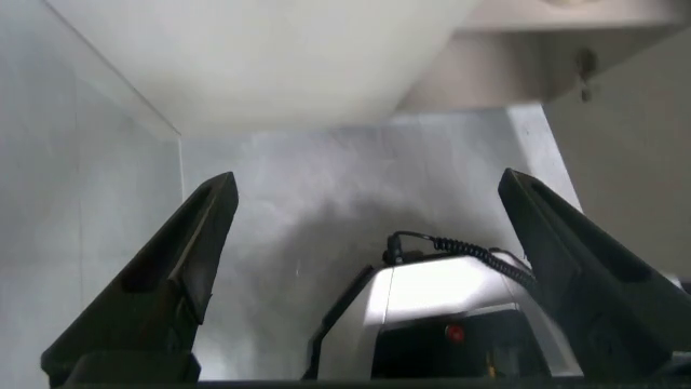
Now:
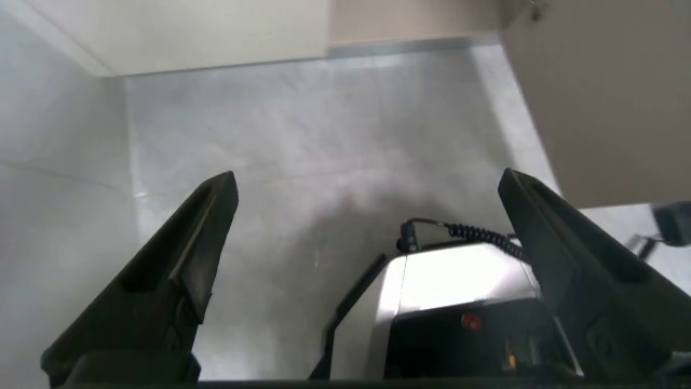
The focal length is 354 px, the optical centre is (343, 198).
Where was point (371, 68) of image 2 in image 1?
[416, 129]
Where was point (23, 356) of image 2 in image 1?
out of view
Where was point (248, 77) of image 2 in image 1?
[303, 135]
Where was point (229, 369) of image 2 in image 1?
out of view
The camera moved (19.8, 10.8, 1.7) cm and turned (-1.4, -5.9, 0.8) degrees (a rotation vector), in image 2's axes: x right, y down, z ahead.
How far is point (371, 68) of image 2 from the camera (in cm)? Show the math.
In image 1: (416, 129)
Lens distortion: small
Corrected for the turn = (416, 129) rotated by (1.4, 5.9, -0.8) degrees = (454, 117)
Parallax in x = 454 − 371 = 83 px
Pixels from centre = 454 − 343 = 111 px
Depth = (focal length × move right − pixels from centre × move ahead) / parallax = (354 × 19.8 − 111 × 1.7) / 83 = (7009.2 − 188.7) / 83 = 6820.5 / 83 = 82.2 cm
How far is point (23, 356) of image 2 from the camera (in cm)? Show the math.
In image 1: out of view, so can't triangulate
Estimated depth ≈ 47.5 cm
